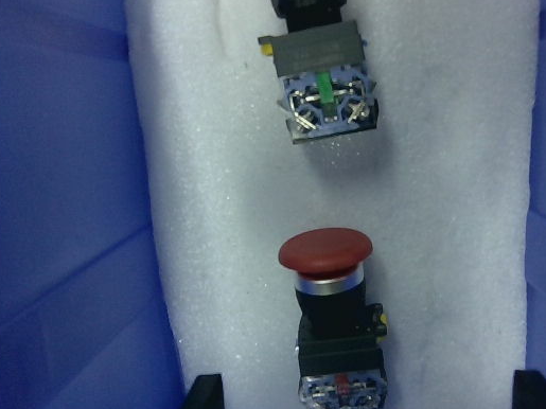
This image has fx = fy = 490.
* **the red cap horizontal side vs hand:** left
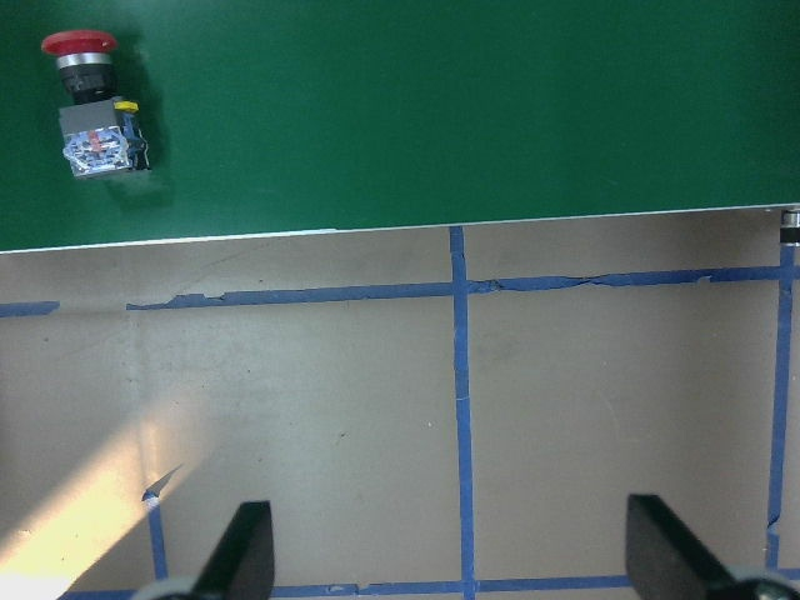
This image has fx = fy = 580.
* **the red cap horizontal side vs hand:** left
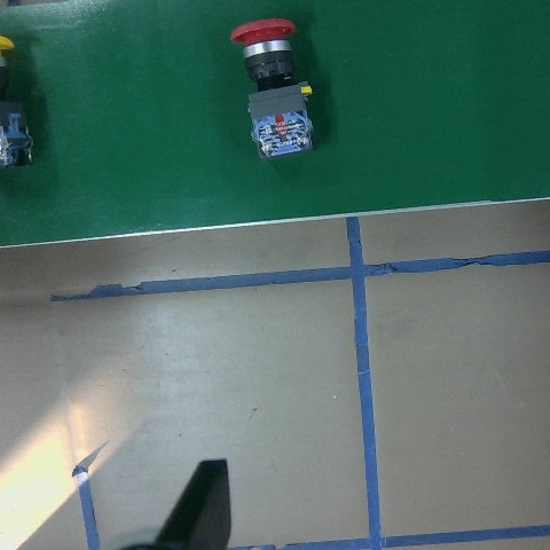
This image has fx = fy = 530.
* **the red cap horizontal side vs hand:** left
